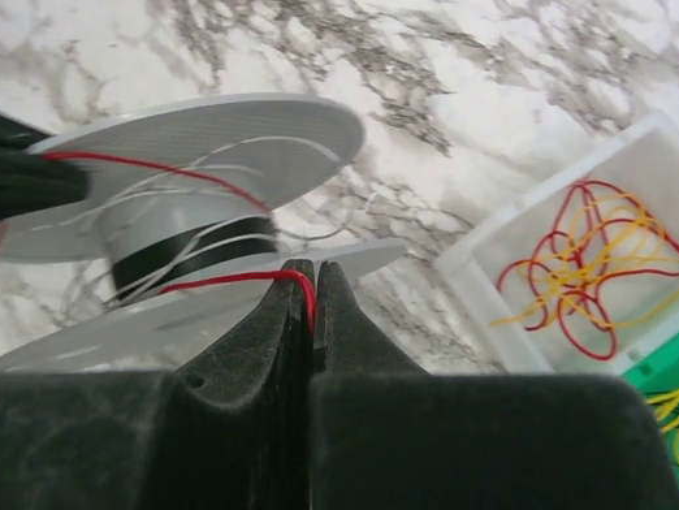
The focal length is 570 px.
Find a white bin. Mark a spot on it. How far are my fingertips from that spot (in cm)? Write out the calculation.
Where the fingertips would meet: at (317, 273), depth ≈ 14.9 cm
White bin: at (645, 159), depth ≈ 39.8 cm
Ahead = object depth - fingertip depth = 39.8 - 14.9 = 24.9 cm
Right of the fingertips ≈ 22.4 cm
Down from the fingertips ≈ -4.9 cm
Total distance = √(ahead² + right² + down²) = √(24.9² + 22.4² + (-4.9)²) = 33.8 cm
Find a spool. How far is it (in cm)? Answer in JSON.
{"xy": [271, 142], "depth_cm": 23.9}
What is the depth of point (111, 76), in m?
0.482
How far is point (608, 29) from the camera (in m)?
0.492
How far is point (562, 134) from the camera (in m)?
0.461
